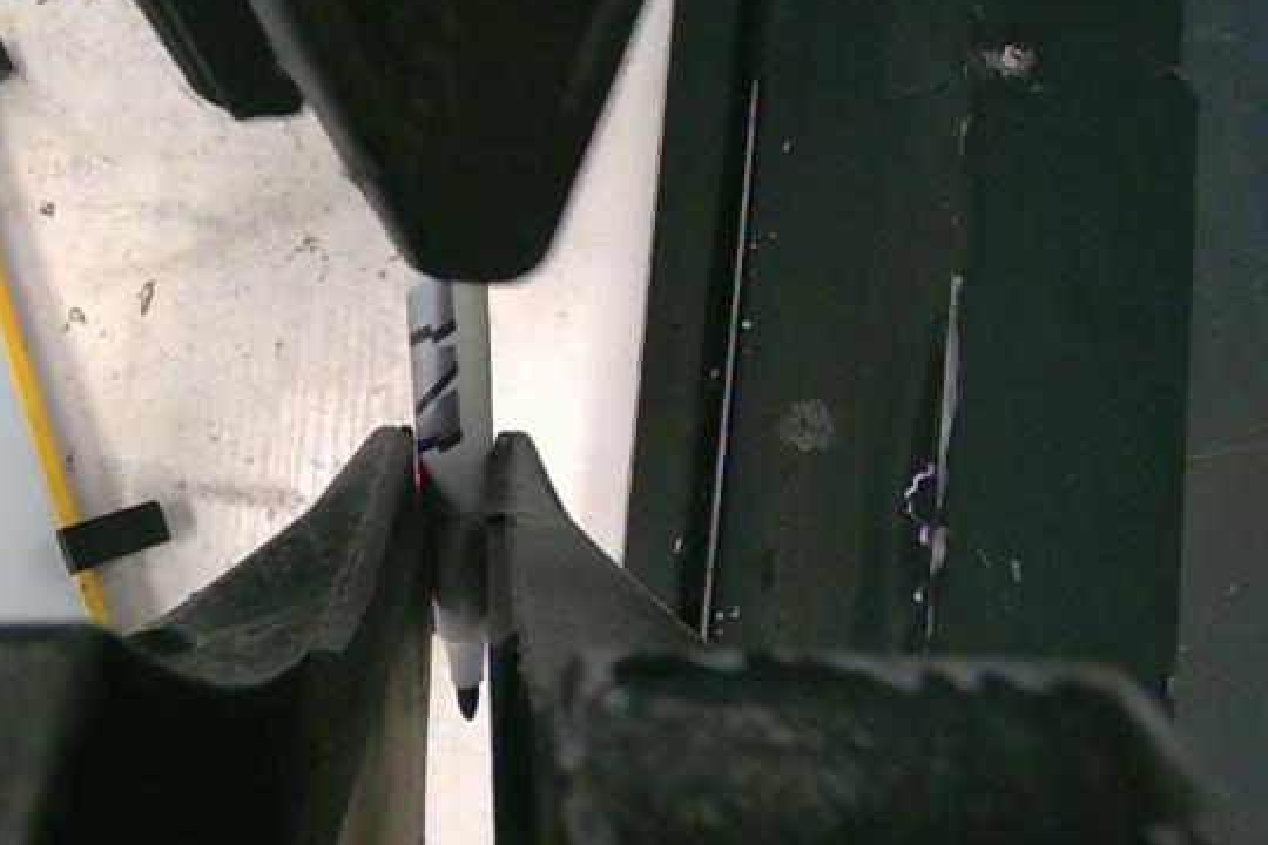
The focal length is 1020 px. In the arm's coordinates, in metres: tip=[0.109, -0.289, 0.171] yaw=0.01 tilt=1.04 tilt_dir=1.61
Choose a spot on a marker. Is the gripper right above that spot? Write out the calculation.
Marker: at (452, 395)
Where the gripper would land: (500, 474)
Gap right in the picture: about 0.001 m
Gap up in the picture: about 0.006 m
Picture right, in the arm's axes = (cos(yaw), sin(yaw)) = (cos(0.01), sin(0.01)) = (1.000, 0.010)
Picture up, in the arm's axes = (-sin(yaw), cos(yaw)) = (-0.010, 1.000)
Move = gap right * picture right + gap up * picture up = 0.001 * (1.000, 0.010) + 0.006 * (-0.010, 1.000) = (0.001, 0.006) m
New position = tip + move = (0.109, -0.289) + (0.001, 0.006) = (0.110, -0.283) m
Distance to move = sqrt(0.001^2 + 0.006^2) = 0.006 m
Lined up (within 0.02 m)? 0.006 < 0.02, so yes
